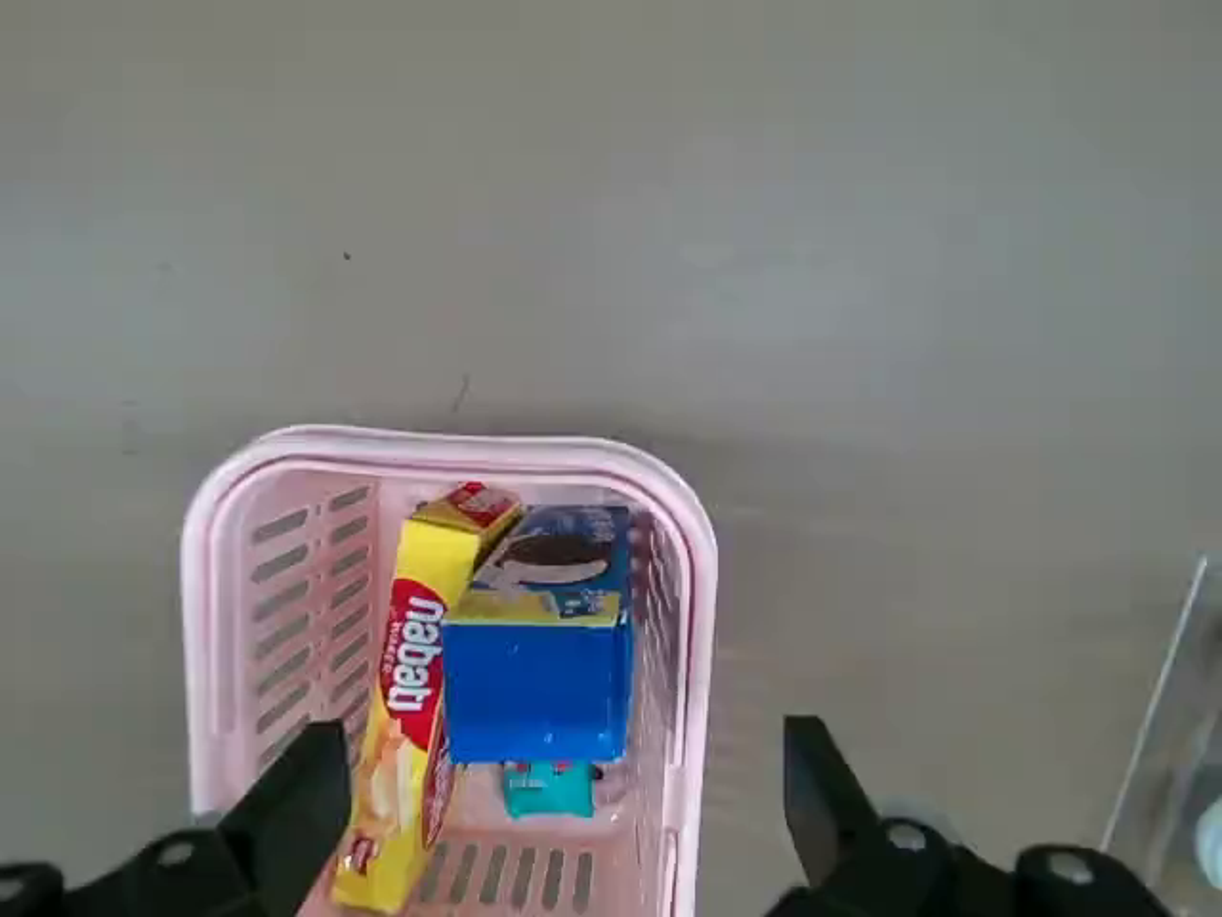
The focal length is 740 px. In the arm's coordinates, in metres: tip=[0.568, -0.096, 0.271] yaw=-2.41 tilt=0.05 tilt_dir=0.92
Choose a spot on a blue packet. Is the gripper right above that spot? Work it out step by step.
Blue packet: at (537, 684)
Going straight down, the gripper lands at: (619, 509)
Error right in the image ≈ -0.022 m
Error up in the image ≈ -0.032 m
Image right, in the arm's axes = (cos(yaw), sin(yaw)) = (cos(-2.41), sin(-2.41)) = (-0.744, -0.668)
Image up, in the arm's axes = (-sin(yaw), cos(yaw)) = (0.668, -0.744)
Move = error right × image right + error up × image up = -0.022 × (-0.744, -0.668) + (-0.032) × (0.668, -0.744) = (-0.005, 0.039) m
Target = tip + move = (0.568, -0.096) + (-0.005, 0.039) = (0.563, -0.057) m
Distance to move = √((-0.005)² + 0.039²) = 0.039 m
Lined up (within 0.02 m)? 0.039 ≥ 0.02, so no
